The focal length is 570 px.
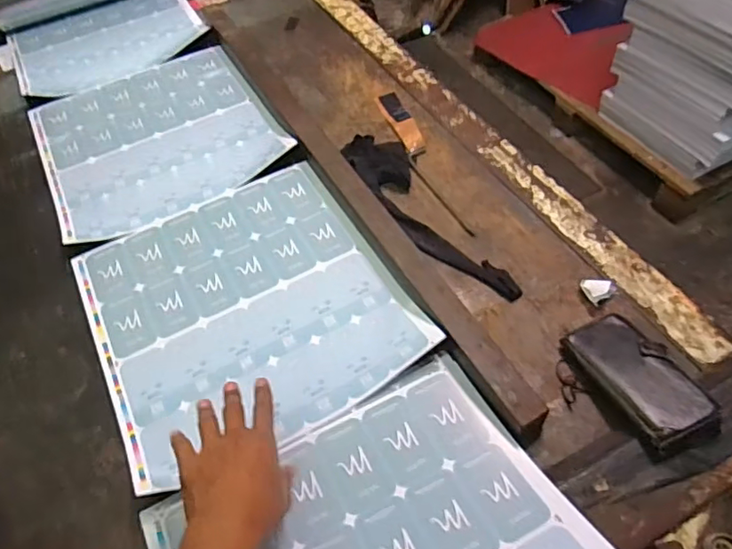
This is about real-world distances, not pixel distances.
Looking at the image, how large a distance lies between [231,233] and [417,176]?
279 mm

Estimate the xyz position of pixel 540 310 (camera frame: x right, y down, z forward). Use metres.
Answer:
(0.210, 0.043, 0.681)

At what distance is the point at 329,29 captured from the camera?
43.25 inches

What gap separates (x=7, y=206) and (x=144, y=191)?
20.9 cm

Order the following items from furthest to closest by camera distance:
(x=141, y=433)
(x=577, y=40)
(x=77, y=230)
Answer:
(x=577, y=40), (x=77, y=230), (x=141, y=433)

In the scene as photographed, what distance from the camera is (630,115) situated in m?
1.83

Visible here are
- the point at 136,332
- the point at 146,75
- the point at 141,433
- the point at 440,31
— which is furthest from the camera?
the point at 440,31

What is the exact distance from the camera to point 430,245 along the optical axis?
29.61 inches

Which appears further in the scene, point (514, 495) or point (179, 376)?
point (179, 376)

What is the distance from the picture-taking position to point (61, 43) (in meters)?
1.13

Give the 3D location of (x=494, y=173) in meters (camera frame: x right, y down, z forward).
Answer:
(0.188, -0.148, 0.831)

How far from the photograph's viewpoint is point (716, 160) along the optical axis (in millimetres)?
1598

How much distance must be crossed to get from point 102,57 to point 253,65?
13.39 inches

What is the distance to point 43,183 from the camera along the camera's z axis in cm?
88.3

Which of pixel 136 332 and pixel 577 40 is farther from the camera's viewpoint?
pixel 577 40

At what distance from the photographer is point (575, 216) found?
0.77 m

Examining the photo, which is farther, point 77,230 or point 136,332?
point 77,230

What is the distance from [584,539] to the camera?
1.593ft

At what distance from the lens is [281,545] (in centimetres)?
53.8

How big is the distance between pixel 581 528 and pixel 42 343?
64.8 cm

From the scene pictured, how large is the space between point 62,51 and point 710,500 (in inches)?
49.67

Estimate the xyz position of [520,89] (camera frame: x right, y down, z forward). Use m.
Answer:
(0.590, -0.709, 2.170)

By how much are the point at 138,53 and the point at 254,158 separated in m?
0.43
